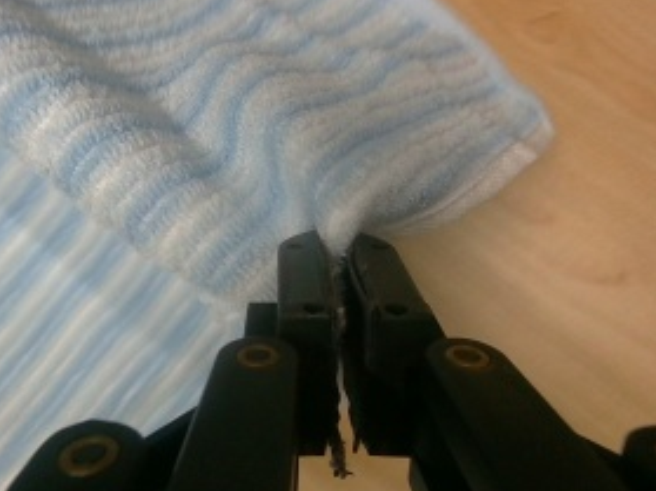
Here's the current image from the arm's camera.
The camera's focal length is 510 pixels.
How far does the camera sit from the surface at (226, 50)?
It's roughly 7.0 in from the lens.

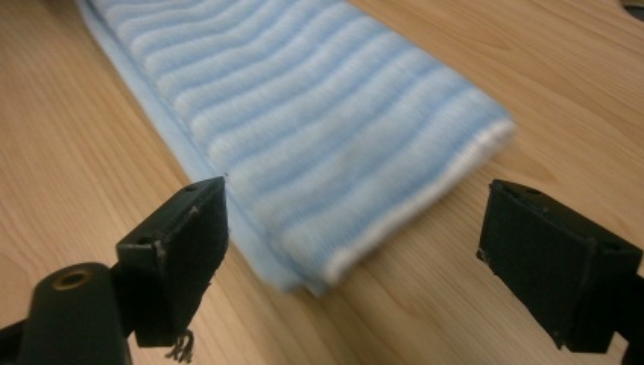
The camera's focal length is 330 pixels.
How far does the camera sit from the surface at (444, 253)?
It's roughly 5.6 in from the lens.

